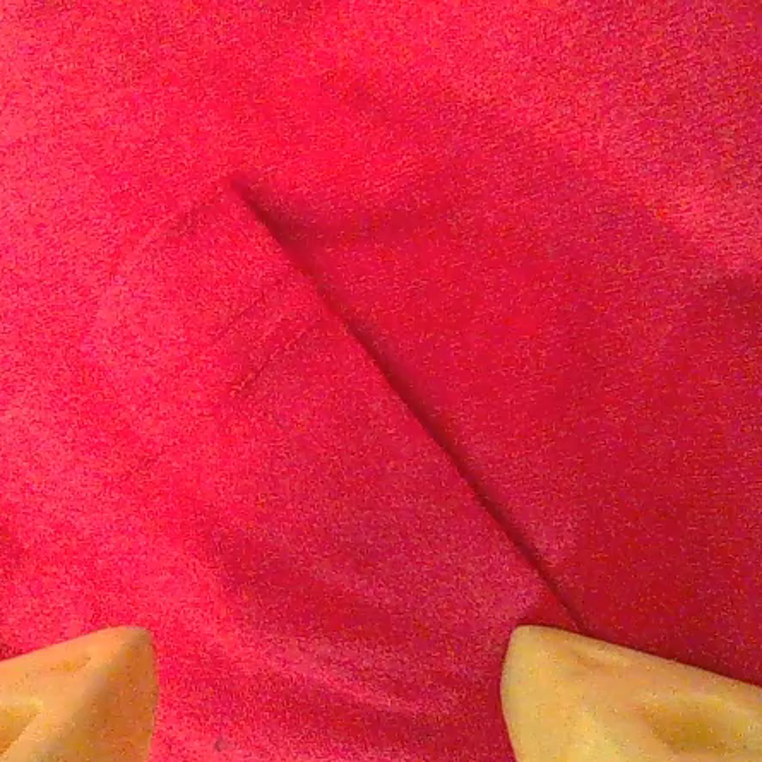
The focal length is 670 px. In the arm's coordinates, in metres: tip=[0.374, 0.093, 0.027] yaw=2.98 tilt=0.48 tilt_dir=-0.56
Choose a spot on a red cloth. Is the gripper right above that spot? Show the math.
Red cloth: pixel (329, 343)
Where the gripper would land: (339, 648)
Gap right in the picture ≈ -0.006 m
Gap up in the picture ≈ 0.042 m
Picture right, in the arm's axes = (cos(yaw), sin(yaw)) = (cos(2.98), sin(2.98)) = (-0.987, 0.161)
Picture up, in the arm's axes = (-sin(yaw), cos(yaw)) = (-0.161, -0.987)
Move = gap right * picture right + gap up * picture up = -0.006 * (-0.987, 0.161) + 0.042 * (-0.161, -0.987) = (-0.001, -0.042) m
Target = tip + move = (0.374, 0.093) + (-0.001, -0.042) = (0.373, 0.051) m
Length of the move = sqrt((-0.001)^2 + (-0.042)^2) = 0.042 m
Lined up (within 0.02 m)? 0.042 >= 0.02, so no
